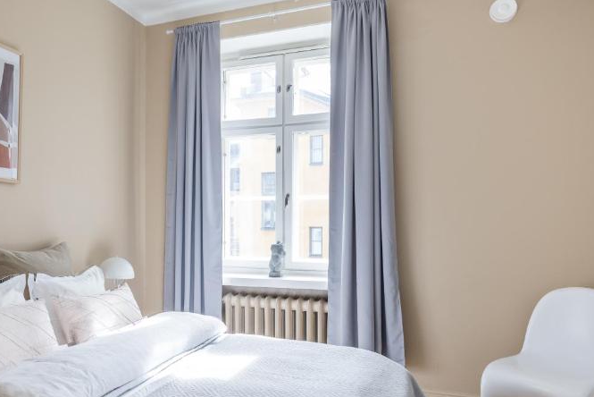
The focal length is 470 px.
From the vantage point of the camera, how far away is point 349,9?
3.18 metres

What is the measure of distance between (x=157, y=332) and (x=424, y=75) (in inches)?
89.1

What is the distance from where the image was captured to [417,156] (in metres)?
3.11

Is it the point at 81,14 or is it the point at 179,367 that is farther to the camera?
the point at 81,14

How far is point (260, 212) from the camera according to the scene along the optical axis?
12.1ft

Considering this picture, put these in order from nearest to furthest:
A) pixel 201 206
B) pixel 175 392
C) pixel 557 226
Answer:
pixel 175 392
pixel 557 226
pixel 201 206

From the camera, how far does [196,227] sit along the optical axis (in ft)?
11.2

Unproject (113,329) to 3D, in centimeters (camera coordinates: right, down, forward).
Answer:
(-89, 63, 220)

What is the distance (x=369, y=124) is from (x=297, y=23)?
96cm

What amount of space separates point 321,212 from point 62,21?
2.13 metres

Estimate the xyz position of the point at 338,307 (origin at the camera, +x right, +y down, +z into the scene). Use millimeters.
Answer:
(262, 711, 3086)

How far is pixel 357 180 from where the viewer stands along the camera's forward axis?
10.1 feet

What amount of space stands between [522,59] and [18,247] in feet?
10.2

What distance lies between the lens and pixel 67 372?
1.49m

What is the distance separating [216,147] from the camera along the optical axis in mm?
3472

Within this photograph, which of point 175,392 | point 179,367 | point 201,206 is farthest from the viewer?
point 201,206

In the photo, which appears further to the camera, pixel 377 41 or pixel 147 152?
pixel 147 152

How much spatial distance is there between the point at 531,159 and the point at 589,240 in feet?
1.81

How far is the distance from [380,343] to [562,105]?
1.76 meters

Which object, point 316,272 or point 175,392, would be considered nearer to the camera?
point 175,392

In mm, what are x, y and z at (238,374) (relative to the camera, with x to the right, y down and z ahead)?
(-229, 677, 1782)

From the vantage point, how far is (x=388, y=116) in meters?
3.06

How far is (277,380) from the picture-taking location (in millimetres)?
1735
